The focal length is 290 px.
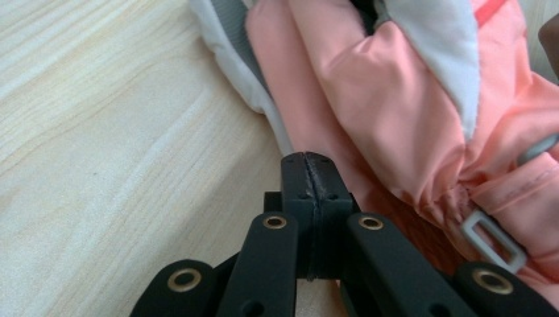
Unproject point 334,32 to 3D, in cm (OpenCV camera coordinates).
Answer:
(2.0, -4.5, 10.2)

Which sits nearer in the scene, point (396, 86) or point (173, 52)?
point (396, 86)

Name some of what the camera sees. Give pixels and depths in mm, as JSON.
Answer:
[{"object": "white plastic buckle", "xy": [495, 237], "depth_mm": 87}]

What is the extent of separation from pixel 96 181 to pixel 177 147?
0.114 ft

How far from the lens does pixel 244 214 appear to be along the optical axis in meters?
0.127

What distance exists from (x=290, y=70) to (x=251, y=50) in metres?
0.043

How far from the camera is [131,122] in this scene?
0.130m

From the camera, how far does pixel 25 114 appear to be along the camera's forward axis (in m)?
0.120

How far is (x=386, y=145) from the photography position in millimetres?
82

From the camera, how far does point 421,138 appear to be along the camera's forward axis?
0.080m

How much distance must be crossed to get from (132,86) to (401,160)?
4.87 inches

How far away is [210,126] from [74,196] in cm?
6.3

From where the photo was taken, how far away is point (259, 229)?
0.069 meters

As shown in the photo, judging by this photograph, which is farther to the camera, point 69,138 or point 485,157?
point 69,138

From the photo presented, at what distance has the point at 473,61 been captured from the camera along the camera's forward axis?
0.075 meters

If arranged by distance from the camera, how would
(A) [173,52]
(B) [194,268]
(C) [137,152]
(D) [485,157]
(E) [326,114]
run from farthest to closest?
(A) [173,52]
(C) [137,152]
(E) [326,114]
(D) [485,157]
(B) [194,268]

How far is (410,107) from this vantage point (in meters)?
0.093

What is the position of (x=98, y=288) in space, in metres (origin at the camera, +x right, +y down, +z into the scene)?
(-0.066, 0.047, 0.104)
